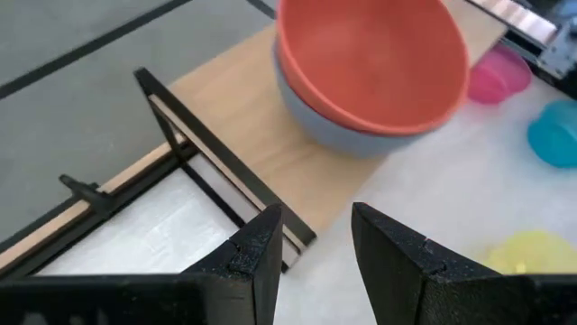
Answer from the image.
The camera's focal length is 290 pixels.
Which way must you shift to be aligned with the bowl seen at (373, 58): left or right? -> For the bowl seen at (373, 58), it's right.
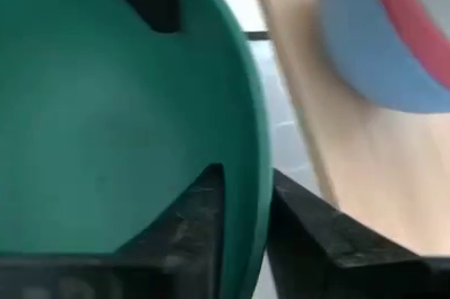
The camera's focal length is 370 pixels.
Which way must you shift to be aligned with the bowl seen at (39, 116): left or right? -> For the bowl seen at (39, 116), it's left.
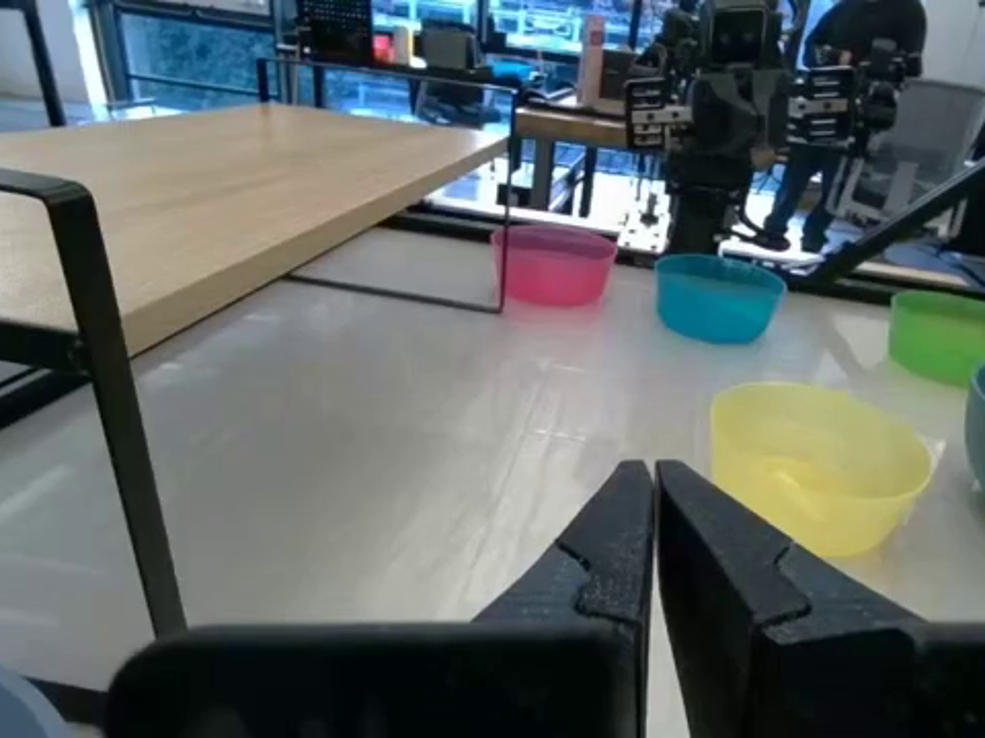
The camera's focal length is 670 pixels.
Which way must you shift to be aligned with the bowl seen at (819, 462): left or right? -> For the bowl seen at (819, 462), it's right.
